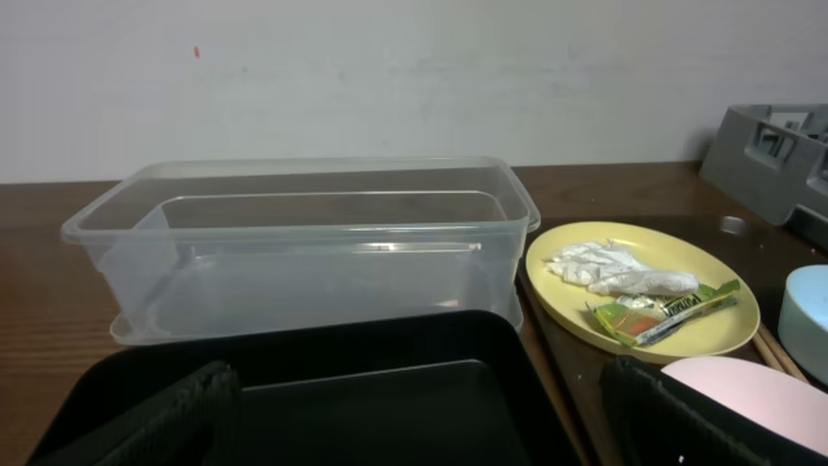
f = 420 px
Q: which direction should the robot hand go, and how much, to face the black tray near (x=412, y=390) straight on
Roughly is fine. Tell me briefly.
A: Roughly 0 inches to the left and 6 inches down.
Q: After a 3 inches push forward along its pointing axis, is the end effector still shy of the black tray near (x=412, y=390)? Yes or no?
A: Yes
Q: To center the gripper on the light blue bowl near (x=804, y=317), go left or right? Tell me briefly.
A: Right.
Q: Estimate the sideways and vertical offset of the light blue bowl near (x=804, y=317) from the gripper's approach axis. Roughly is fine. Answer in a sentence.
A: The in-plane displacement from the gripper axis to the light blue bowl near (x=804, y=317) amounts to 11 inches to the right and 4 inches down.
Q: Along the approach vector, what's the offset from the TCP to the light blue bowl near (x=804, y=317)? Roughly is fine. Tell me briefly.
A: The light blue bowl near (x=804, y=317): 6 inches.
